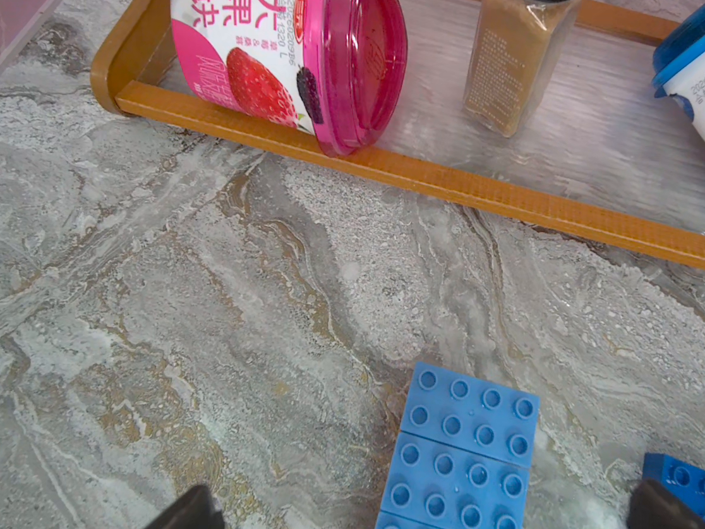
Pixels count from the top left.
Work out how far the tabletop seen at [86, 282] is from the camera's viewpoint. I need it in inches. 11.1 in
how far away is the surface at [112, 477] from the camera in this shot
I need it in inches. 9.6 in
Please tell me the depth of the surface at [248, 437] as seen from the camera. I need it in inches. 9.5 in
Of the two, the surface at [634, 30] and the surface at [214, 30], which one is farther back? The surface at [634, 30]
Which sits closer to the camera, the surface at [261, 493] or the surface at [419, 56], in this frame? The surface at [261, 493]
